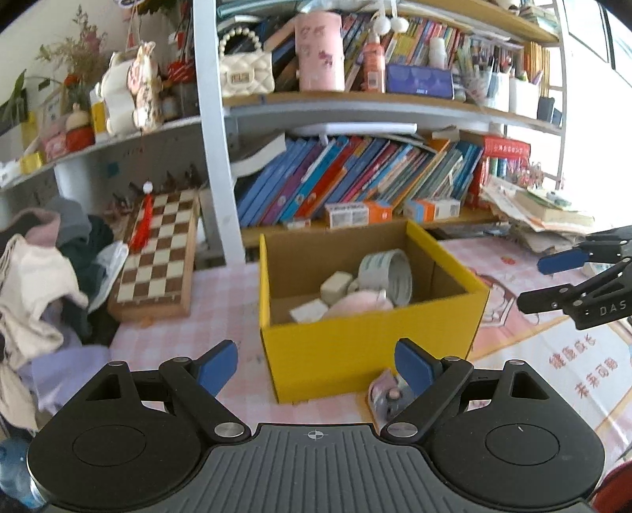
Compute the depth of pixel 139,315 in camera coordinates. (in m) Reply in plain English. The distance from the camera to pixel 139,315 is 0.422 m.
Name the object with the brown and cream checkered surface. A chessboard
Tell me the distance between the camera and the point at pixel 385,397. (in m) Reply in plain English. Along the camera's viewing axis, the point at pixel 385,397 is 0.267 m out.
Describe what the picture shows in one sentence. A robot gripper faces a cluttered desk with an open box holding a few items, a checkered game board, a pile of clothes, and shelves full of books and other belongings.
Tell me the distance between the camera and pixel 503,180. (in m) Reply in plain English. The estimated depth of pixel 503,180 from the camera is 0.681 m.
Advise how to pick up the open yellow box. Grip it firmly by its side walls and keep it level so the items inside don't spill out.
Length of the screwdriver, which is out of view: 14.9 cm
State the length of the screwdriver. The screwdriver is 14.9 cm long.
